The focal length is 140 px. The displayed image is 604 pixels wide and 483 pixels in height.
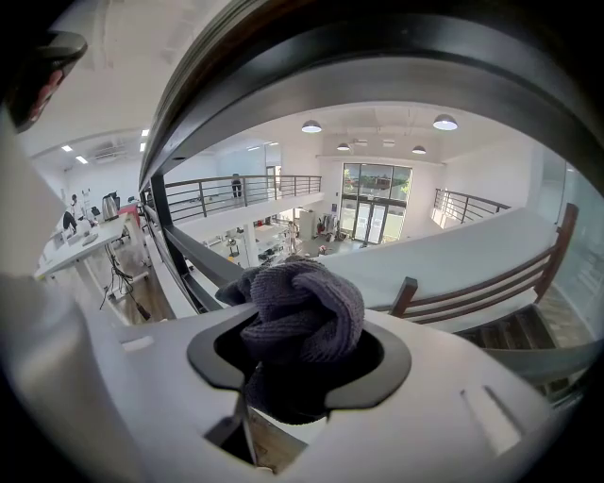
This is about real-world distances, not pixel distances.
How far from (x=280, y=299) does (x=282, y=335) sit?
0.101 ft

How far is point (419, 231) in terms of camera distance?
5244 mm

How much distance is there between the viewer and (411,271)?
120.7cm

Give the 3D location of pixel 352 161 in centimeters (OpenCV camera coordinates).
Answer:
(243.9, -345.0, 589.6)

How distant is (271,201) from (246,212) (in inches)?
37.66

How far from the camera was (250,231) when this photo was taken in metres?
3.849

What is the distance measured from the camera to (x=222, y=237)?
7.390 m

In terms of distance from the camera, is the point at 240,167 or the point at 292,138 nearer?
the point at 292,138

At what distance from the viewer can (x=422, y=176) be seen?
4.504 metres

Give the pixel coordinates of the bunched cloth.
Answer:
(302, 320)

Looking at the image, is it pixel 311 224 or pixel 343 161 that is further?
pixel 311 224

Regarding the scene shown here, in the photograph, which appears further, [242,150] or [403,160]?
[242,150]

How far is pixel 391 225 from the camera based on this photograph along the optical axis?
19.945 feet

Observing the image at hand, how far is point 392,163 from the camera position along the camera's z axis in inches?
196.73

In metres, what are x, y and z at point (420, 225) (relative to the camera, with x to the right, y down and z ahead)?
(5.319, -0.476, 5.159)

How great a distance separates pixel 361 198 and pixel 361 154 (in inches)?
80.54

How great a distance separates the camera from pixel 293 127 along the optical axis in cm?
437.4

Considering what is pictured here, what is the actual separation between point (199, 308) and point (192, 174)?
7.635 meters
